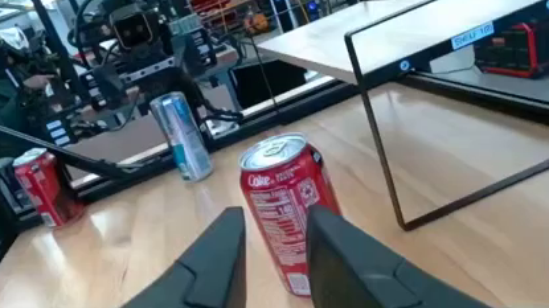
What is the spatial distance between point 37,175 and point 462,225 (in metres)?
0.58

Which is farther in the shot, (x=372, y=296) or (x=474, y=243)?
(x=474, y=243)

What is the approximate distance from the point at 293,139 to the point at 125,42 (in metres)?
0.35

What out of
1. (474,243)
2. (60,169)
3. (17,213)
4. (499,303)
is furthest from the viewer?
(17,213)

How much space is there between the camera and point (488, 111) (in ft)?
1.78

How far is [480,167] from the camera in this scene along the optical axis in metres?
0.44

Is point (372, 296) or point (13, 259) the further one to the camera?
point (13, 259)

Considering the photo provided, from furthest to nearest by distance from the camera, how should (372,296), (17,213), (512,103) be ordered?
(17,213) → (512,103) → (372,296)

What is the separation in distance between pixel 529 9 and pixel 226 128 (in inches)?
20.48

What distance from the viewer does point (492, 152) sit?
45.8 centimetres

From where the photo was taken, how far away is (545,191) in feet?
1.24

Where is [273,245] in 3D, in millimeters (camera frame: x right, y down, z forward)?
(-2, 69, 327)

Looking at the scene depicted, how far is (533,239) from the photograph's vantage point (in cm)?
33.3

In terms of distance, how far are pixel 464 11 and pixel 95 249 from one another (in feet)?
1.67

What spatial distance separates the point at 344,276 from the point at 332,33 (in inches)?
19.34

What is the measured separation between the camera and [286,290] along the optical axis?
14.46 inches

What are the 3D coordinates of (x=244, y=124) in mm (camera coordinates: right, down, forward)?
(-57, -53, 780)

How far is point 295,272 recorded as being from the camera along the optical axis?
33.1cm

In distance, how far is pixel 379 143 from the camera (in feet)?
1.19

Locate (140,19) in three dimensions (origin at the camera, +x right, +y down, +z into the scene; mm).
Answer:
(-177, -179, 556)

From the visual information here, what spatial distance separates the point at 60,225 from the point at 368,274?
2.309 ft

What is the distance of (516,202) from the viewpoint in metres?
0.38
